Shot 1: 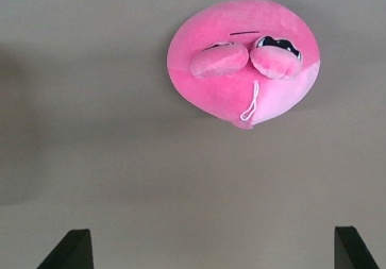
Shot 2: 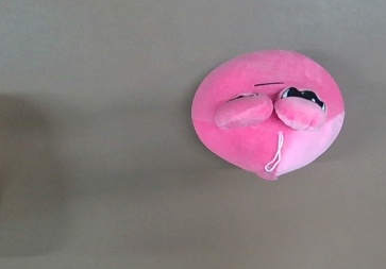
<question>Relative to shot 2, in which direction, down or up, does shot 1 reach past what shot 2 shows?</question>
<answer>down</answer>
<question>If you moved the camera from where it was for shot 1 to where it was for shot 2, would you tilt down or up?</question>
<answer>up</answer>
